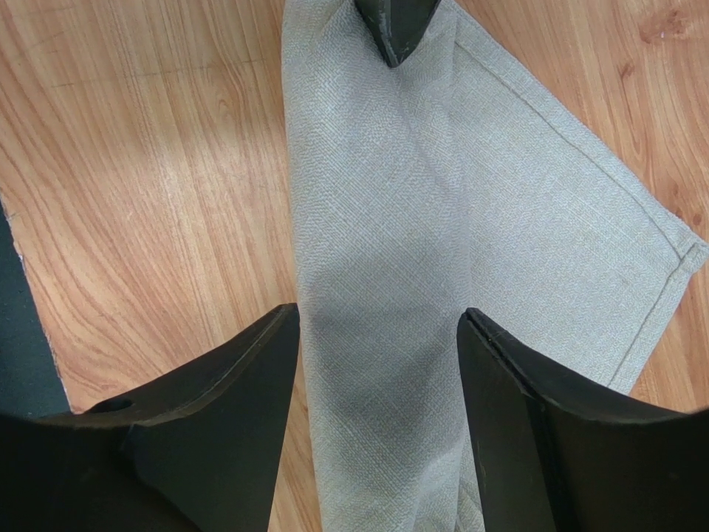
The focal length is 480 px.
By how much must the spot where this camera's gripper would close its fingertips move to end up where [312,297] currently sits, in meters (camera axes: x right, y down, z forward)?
(-0.022, -0.005, 0.027)

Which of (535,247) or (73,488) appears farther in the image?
(535,247)

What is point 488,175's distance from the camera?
0.199 m

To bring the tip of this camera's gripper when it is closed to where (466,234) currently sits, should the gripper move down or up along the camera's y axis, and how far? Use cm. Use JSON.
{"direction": "up", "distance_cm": 3.0}

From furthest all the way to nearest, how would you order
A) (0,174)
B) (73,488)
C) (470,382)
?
(0,174) > (470,382) > (73,488)

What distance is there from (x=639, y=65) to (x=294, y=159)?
0.166 metres

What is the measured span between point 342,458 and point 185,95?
0.482 feet

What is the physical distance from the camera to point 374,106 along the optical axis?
17.7 centimetres

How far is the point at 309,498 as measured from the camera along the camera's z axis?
0.191 m

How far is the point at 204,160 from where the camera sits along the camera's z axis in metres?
0.180

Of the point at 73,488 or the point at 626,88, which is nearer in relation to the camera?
the point at 73,488

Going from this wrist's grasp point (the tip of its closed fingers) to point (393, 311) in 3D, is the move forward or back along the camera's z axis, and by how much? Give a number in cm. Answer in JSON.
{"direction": "forward", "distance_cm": 3.2}

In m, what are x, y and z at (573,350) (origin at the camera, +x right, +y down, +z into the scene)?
(0.099, 0.038, 0.209)

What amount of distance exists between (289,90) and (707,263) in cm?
21.0

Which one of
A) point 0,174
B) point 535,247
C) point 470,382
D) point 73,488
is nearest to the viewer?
point 73,488

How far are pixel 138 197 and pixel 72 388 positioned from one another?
2.85 inches

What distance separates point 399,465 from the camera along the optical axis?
7.22 inches

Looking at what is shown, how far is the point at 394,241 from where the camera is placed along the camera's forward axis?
7.10 inches

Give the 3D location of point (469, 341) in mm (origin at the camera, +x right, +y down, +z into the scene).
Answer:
(31, 21, 128)

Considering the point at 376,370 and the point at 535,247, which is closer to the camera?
the point at 376,370

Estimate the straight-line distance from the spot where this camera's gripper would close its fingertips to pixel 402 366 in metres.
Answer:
0.042

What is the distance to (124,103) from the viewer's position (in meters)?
0.174

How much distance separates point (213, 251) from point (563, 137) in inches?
6.11

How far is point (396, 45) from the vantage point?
0.549 feet

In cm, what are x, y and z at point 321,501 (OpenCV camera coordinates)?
(-1.2, 9.0, 18.3)

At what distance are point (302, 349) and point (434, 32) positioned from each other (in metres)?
0.136

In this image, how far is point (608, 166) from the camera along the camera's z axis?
8.22 inches
